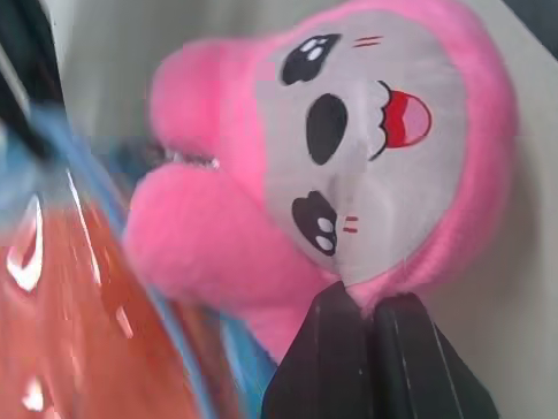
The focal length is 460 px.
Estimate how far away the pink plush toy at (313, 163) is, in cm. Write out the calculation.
Actual size ≈ 9.6 cm
Opposite edges: (129, 254), (504, 69)
Apparent size = √((504 - 129)² + (254 - 69)²) = 418 px
Distance = focal length × actual size / apparent size = 460 × 9.6 / 418 = 10.6 cm
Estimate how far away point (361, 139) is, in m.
0.098
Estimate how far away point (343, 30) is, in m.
0.115
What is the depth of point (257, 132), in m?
0.115
